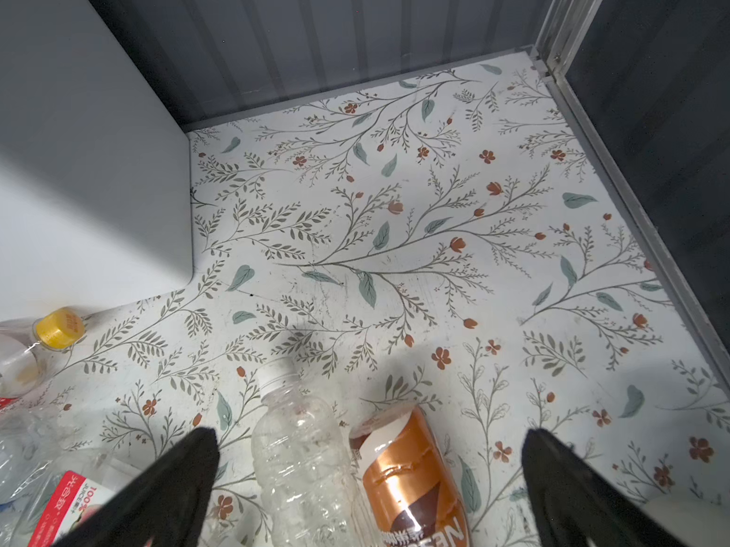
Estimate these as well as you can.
I'm trying to tell which is farther from the camera, the surface at (x=365, y=65) or the surface at (x=216, y=408). Tell me briefly.
Answer:
the surface at (x=365, y=65)
From the camera, how far is the surface at (x=418, y=73)? Tell me briefly.
Answer:
I'd estimate 15.7 inches.
Can you estimate how far the surface at (x=353, y=139) is from the surface at (x=365, y=65)? Tell me briefly.
Answer:
roughly 4.5 inches
Where along the depth axis is the surface at (x=353, y=139), counting from the camera? Tell me briefly.
Answer:
Maybe 14.6 inches.
Of the surface at (x=94, y=235) and the surface at (x=599, y=14), which one is farther from the camera? Tell me briefly.
Answer:
The surface at (x=599, y=14) is further away.
